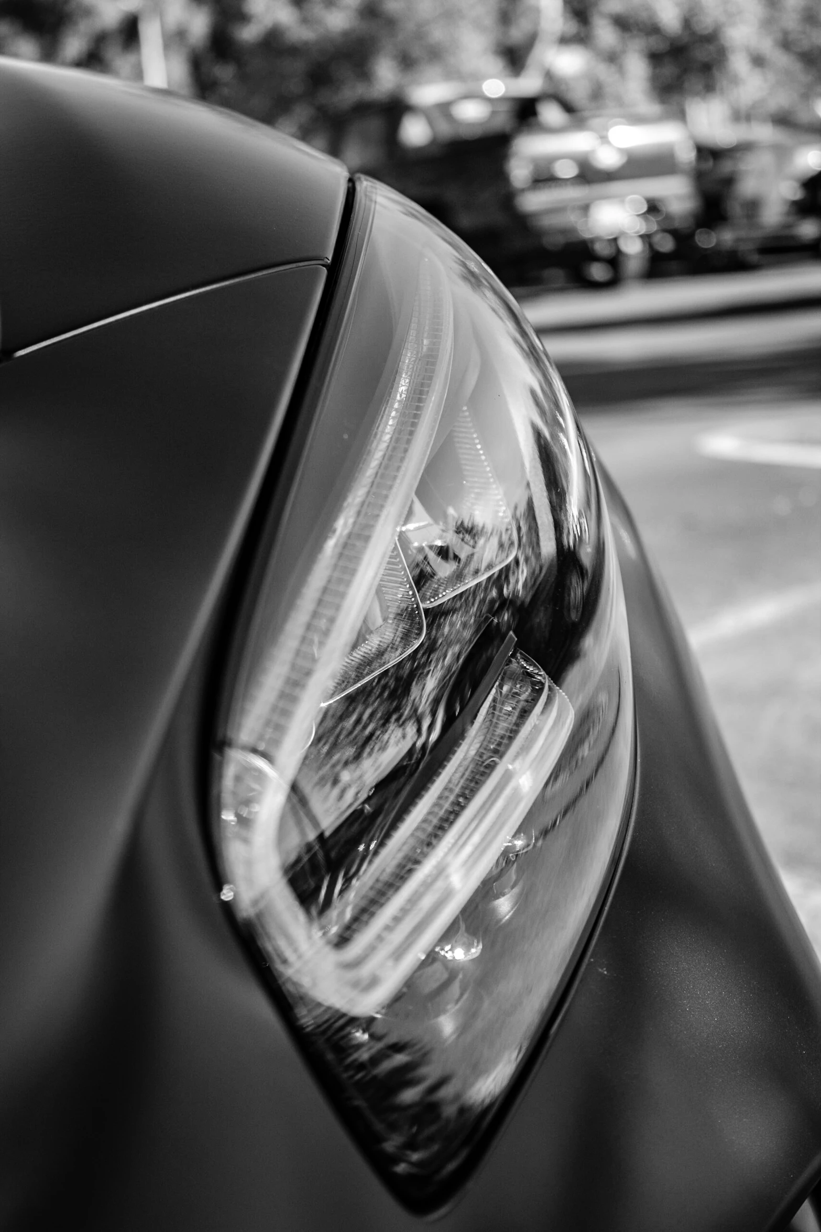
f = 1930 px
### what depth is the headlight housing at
about 1.026 m

